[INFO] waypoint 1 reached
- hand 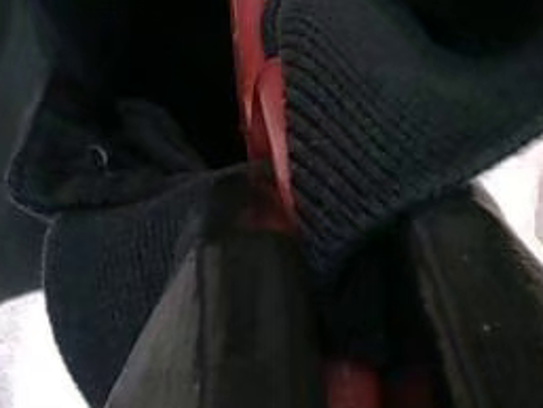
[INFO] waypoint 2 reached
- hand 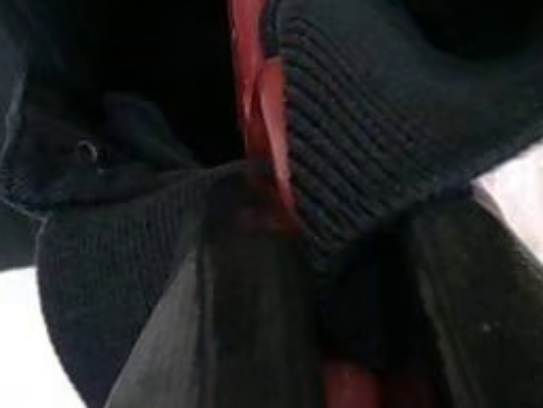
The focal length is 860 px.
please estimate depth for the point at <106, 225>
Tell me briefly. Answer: Estimated at 4.5 in.
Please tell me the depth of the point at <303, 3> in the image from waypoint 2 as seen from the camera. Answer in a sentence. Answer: The depth is 3.2 in.
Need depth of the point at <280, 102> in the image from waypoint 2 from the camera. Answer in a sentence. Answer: Its depth is about 3.1 in.
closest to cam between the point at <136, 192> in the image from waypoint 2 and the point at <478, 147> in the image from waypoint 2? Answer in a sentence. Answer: Pretty sure it's the point at <478, 147> in the image from waypoint 2.
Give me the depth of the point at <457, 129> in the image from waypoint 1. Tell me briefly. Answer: Looks like 2.7 in.
